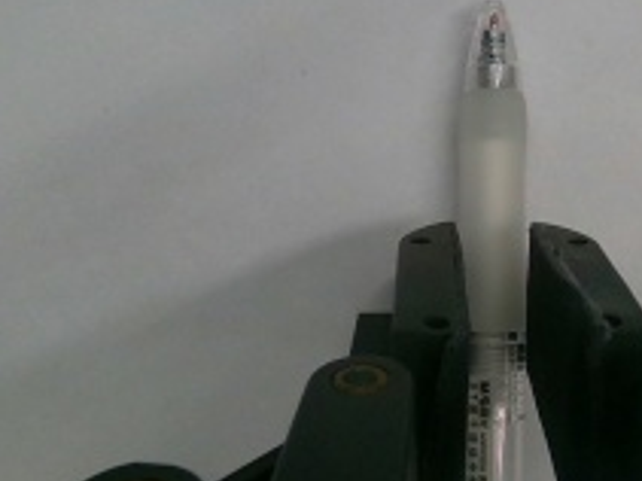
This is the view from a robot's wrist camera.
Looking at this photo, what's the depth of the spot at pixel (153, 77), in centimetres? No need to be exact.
10 centimetres

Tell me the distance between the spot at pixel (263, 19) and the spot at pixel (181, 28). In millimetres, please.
12 millimetres

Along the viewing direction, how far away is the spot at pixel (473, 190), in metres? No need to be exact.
0.09 metres

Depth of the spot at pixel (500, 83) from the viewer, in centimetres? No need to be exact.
10 centimetres

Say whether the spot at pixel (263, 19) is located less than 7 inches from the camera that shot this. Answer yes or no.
yes

